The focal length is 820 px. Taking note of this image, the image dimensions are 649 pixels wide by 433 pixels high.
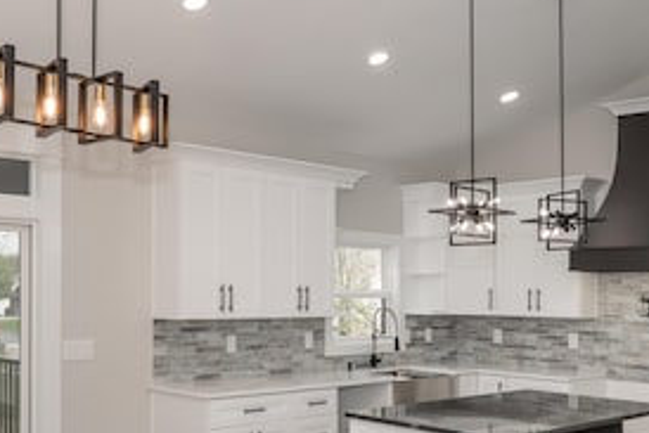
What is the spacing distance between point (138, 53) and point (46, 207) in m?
1.17

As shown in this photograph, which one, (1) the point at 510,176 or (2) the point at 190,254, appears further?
(1) the point at 510,176

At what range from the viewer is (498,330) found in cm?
820

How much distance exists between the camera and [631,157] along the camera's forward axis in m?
7.08

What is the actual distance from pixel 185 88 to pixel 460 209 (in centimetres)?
223

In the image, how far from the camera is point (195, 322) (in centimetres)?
617

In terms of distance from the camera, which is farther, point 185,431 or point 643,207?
point 643,207

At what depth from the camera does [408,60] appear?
20.5 feet

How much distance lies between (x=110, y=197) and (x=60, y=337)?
3.42 feet

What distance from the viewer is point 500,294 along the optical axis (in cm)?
780

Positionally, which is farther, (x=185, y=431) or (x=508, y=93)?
(x=508, y=93)

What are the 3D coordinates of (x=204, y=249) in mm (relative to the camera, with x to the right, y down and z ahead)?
(-873, 242, 5860)

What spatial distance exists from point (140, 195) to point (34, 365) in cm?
144

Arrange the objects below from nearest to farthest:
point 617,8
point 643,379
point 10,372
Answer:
point 10,372, point 617,8, point 643,379

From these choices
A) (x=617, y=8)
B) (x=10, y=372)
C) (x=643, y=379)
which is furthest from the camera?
(x=643, y=379)

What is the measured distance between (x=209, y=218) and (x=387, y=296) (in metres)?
2.76

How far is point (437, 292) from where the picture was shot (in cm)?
822

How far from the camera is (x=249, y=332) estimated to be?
663 centimetres

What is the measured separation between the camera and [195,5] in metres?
4.86

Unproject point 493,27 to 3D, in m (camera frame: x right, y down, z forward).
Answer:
(1.13, -1.29, 6.01)

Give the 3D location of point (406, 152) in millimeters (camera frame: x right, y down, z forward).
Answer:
(741, -592, 8055)

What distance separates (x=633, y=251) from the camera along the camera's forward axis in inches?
269

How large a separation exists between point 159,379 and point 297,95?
2.38m
